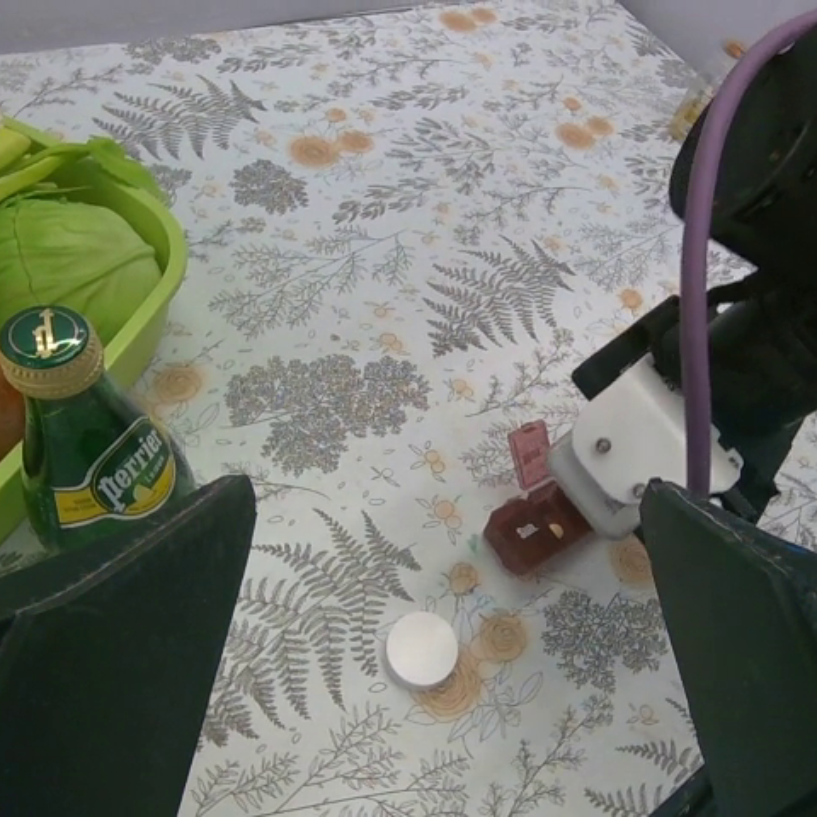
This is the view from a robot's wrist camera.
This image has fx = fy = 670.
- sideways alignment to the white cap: Left 17 mm
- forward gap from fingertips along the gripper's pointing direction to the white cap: 49 mm
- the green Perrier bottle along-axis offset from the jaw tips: 58 mm
